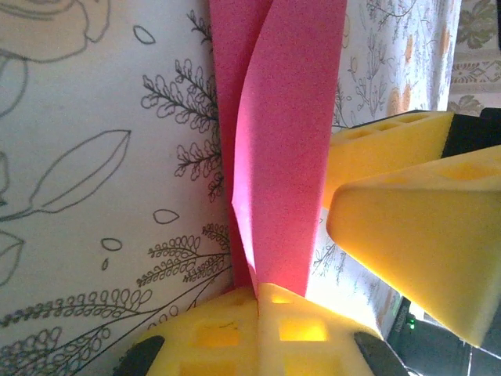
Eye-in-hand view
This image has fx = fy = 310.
**Question:** What's the fingertip-to-target distance if the target is the paper plane located at (x=282, y=141)?
[a] 1.1cm [b] 4.9cm [c] 2.3cm
**Answer:** [b]

